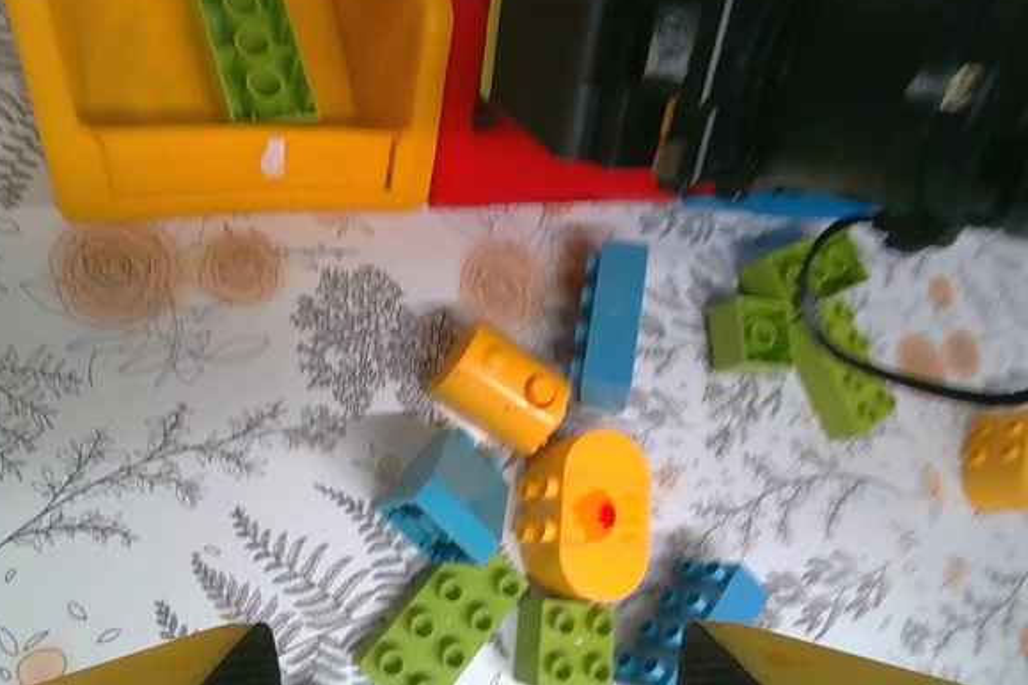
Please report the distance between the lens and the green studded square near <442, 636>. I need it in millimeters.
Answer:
The camera is 244 mm from the green studded square near <442, 636>.
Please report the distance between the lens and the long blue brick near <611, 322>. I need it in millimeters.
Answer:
The camera is 273 mm from the long blue brick near <611, 322>.
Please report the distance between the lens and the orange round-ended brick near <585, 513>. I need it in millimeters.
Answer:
The camera is 252 mm from the orange round-ended brick near <585, 513>.
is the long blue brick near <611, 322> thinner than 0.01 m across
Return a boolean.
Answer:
false
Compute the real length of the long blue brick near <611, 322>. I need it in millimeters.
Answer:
70 mm.
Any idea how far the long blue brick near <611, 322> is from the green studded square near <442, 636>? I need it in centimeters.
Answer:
They're about 13.5 cm apart.
